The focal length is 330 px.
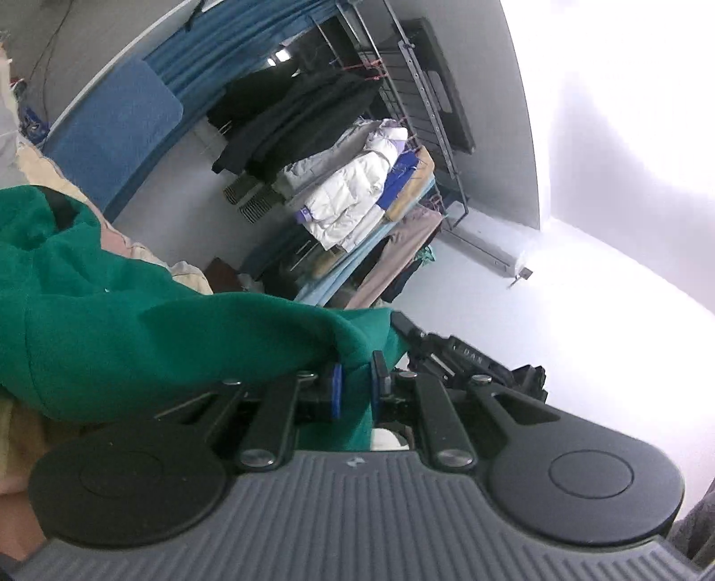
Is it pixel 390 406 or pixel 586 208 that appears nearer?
pixel 390 406

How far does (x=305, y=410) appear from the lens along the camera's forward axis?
9.5 centimetres

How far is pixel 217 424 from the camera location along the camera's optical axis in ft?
0.231

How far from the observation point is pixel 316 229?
5.867 ft

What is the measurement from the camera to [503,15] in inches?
50.76

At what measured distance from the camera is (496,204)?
3.020 m

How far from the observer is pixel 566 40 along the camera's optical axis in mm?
1274

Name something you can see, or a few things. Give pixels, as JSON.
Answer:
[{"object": "green fleece garment", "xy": [133, 322]}, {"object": "black tripod", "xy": [469, 362]}]

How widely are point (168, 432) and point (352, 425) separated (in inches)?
2.81

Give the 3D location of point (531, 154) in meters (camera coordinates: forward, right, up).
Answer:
(2.107, 1.301, 0.957)

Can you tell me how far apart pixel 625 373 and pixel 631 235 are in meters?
1.091

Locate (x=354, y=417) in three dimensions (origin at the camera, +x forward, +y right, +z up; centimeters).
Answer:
(11.8, 0.0, -4.9)

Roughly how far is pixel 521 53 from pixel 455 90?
0.698 m

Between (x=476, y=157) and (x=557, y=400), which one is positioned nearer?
(x=557, y=400)

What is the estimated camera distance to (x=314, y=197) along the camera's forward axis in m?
1.653

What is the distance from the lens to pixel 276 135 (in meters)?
1.430

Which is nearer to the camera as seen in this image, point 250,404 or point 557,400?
point 250,404

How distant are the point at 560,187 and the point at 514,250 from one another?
71.0 cm
